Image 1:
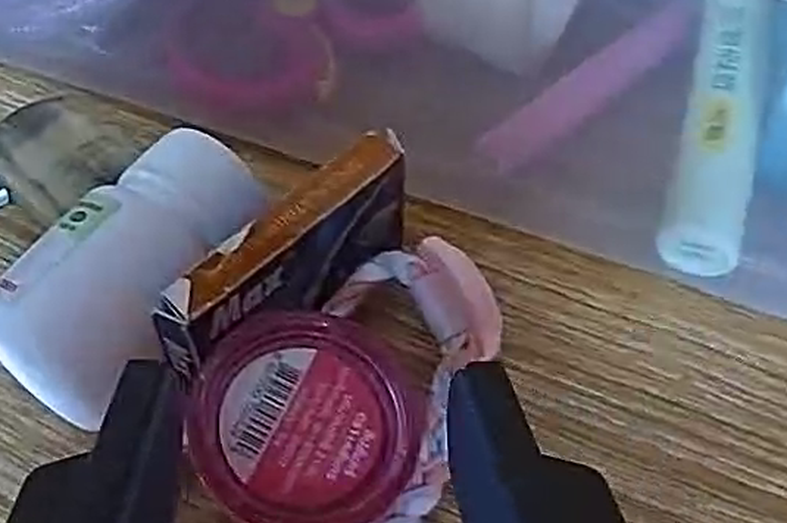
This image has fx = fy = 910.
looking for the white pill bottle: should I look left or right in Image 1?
left
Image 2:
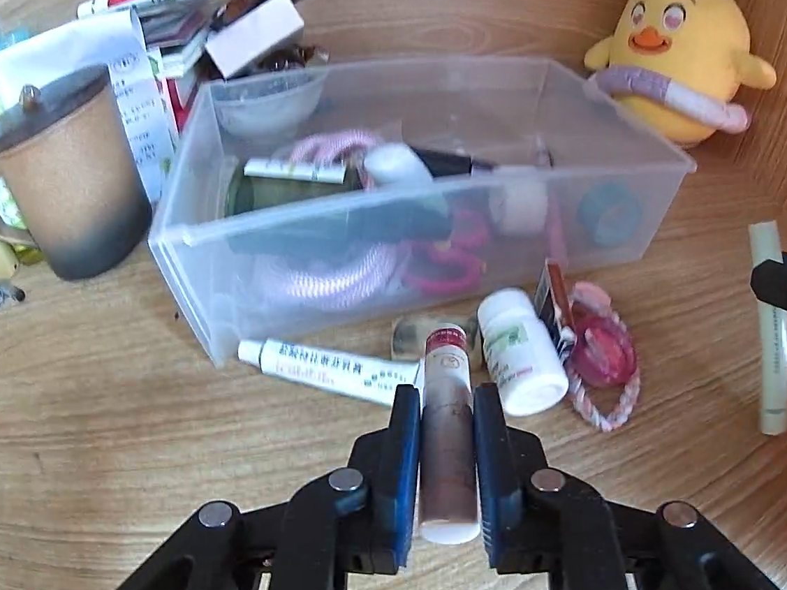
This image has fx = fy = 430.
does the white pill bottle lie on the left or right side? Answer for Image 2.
right
